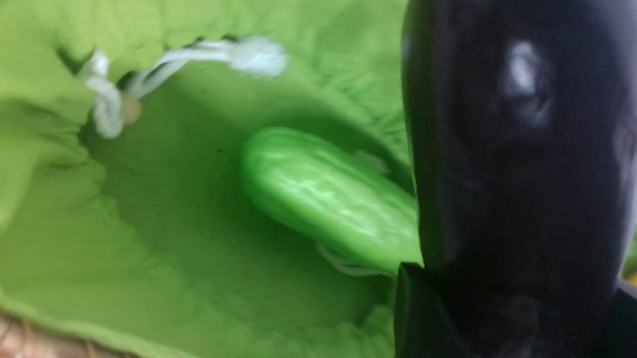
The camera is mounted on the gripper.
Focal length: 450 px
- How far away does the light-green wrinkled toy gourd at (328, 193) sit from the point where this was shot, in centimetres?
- The camera is 20.6 centimetres from the light-green wrinkled toy gourd at (328, 193).
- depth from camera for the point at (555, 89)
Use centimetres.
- 7.7 centimetres, roughly.
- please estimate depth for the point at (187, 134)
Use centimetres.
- Looks like 22.1 centimetres.
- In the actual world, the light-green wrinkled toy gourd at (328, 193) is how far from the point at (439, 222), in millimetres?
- About 111 millimetres apart.
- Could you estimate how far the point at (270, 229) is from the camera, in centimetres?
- About 24.5 centimetres.
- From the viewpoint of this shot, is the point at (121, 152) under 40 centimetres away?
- Yes.
